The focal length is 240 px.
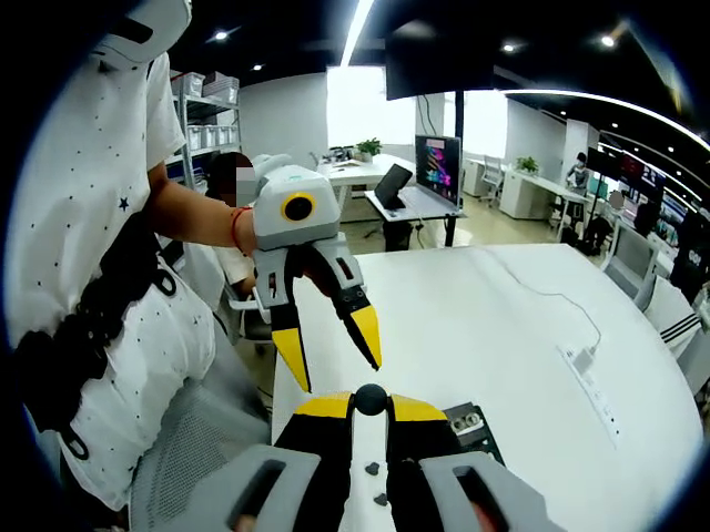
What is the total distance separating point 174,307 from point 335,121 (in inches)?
171.37

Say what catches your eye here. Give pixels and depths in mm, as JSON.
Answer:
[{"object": "stopper", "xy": [368, 400], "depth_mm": 116}]

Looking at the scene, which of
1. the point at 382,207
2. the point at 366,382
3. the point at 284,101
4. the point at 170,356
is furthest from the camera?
the point at 284,101

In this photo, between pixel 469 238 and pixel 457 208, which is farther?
pixel 469 238

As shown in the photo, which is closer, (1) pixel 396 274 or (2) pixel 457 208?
(1) pixel 396 274

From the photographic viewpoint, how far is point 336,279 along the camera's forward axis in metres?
0.202

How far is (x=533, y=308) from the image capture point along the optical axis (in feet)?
1.581

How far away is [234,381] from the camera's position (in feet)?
1.006

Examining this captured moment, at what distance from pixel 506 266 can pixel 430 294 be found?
30.9 centimetres

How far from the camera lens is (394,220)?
2.195 ft

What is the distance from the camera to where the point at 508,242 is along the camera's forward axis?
2.485m

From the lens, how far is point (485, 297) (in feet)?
1.722

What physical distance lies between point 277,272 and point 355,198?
3501 mm

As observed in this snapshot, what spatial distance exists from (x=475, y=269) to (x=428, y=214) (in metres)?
0.224

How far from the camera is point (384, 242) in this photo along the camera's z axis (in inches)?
98.31

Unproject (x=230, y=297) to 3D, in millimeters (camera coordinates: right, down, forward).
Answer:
(-509, 60, 781)

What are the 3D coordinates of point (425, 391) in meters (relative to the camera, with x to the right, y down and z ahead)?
(0.096, 0.177, 0.341)

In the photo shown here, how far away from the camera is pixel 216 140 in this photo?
1.688m
